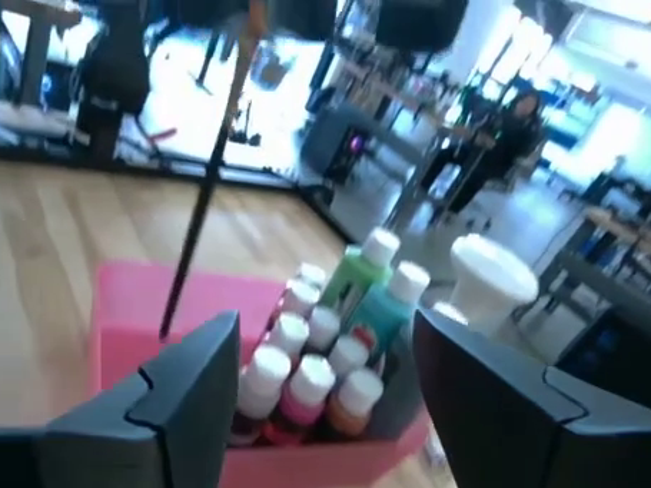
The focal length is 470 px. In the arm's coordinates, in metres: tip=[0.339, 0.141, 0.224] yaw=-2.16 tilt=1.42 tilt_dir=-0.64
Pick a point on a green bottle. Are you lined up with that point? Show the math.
Green bottle: pixel (358, 275)
Going straight down, the gripper lands: below the image
Gap right in the image ~ 0.090 m
Gap up in the image ~ 0.255 m
Image right, in the arm's axes = (cos(yaw), sin(yaw)) = (cos(-2.16), sin(-2.16)) = (-0.556, -0.831)
Image up, in the arm's axes = (-sin(yaw), cos(yaw)) = (0.831, -0.556)
Move = gap right * image right + gap up * image up = 0.090 * (-0.556, -0.831) + 0.255 * (0.831, -0.556) = (0.162, -0.217) m
Goal = tip + move = (0.339, 0.141) + (0.162, -0.217) = (0.501, -0.076) m
Length of the move = sqrt(0.162**2 + (-0.217)**2) = 0.271 m
Lined up (within 0.02 m)? 0.271 >= 0.02, so no
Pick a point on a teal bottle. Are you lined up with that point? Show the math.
Teal bottle: pixel (379, 315)
Going straight down, the gripper lands: below the image
Gap right in the image ~ 0.105 m
Gap up in the image ~ 0.210 m
Image right, in the arm's axes = (cos(yaw), sin(yaw)) = (cos(-2.16), sin(-2.16)) = (-0.556, -0.831)
Image up, in the arm's axes = (-sin(yaw), cos(yaw)) = (0.831, -0.556)
Move = gap right * image right + gap up * image up = 0.105 * (-0.556, -0.831) + 0.210 * (0.831, -0.556) = (0.116, -0.204) m
Goal = tip + move = (0.339, 0.141) + (0.116, -0.204) = (0.455, -0.063) m
Length of the move = sqrt(0.116**2 + (-0.204)**2) = 0.235 m
Lined up (within 0.02 m)? 0.235 >= 0.02, so no
